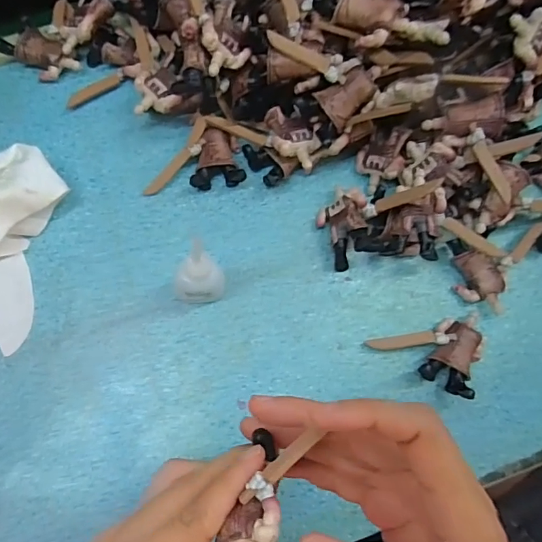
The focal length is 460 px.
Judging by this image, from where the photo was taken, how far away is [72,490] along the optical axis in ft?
0.89

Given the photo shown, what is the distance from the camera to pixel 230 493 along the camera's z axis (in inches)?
6.88

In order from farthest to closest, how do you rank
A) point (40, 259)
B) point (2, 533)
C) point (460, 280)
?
point (460, 280)
point (40, 259)
point (2, 533)

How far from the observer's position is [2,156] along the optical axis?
1.007 ft

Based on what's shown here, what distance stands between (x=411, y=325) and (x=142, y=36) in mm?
289

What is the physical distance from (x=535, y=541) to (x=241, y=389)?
1.452ft

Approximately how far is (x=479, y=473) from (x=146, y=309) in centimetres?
25.7

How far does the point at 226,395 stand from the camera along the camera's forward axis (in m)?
0.31

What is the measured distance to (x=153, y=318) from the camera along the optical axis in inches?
12.40

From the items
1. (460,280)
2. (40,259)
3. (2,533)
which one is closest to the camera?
(2,533)

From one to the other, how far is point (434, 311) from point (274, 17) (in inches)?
9.05

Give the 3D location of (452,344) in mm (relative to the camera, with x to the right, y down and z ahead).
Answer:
(121, 52, 320)

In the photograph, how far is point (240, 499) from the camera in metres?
0.17

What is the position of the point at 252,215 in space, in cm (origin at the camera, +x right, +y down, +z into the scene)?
(-1.6, -4.0, 34.6)

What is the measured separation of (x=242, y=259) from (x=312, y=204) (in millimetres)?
68

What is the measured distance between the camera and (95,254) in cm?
32.0

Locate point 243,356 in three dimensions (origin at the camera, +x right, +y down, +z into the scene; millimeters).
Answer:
(-21, 61, 314)

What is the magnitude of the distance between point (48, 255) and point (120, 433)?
13.6cm

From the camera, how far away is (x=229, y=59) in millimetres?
318

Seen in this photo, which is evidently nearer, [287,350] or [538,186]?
[287,350]

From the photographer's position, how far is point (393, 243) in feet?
1.08

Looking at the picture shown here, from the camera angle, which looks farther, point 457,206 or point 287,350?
point 457,206

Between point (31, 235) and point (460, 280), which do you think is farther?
point (460, 280)
